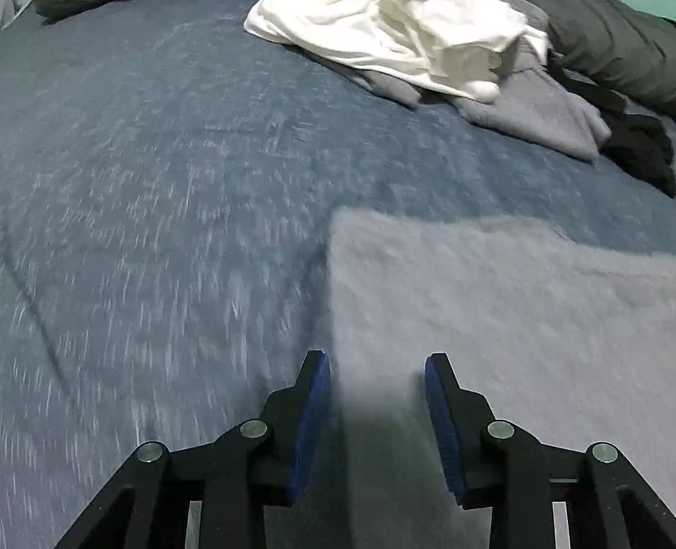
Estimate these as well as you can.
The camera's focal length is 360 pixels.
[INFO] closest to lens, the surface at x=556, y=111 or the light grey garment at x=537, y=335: The light grey garment at x=537, y=335
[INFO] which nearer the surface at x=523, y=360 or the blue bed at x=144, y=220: The surface at x=523, y=360
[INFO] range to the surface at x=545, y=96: 33.5 cm
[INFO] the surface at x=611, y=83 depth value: 52.8 cm
